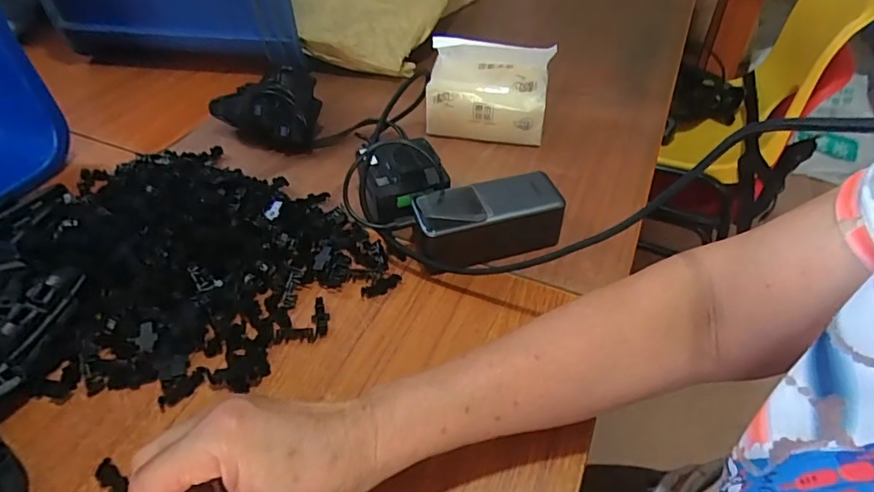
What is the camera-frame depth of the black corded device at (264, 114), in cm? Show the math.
Edge pixels: (208, 109), (321, 109)
Actual size parallel to the image plane: about 12.2 cm
Size in the image = 321 - 208 = 113 px
Focal length: about 520 px
Distance from the camera = focal length * actual size / size in the image = 520 * 12.2 / 113 = 56.1 cm
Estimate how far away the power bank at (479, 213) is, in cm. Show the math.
Edge pixels: (413, 236), (565, 205)
Actual size parallel to the image plane: about 13.9 cm
Size in the image = sqrt((565 - 413)^2 + (236 - 205)^2) = 155 px
Distance from the camera = focal length * actual size / size in the image = 520 * 13.9 / 155 = 46.6 cm
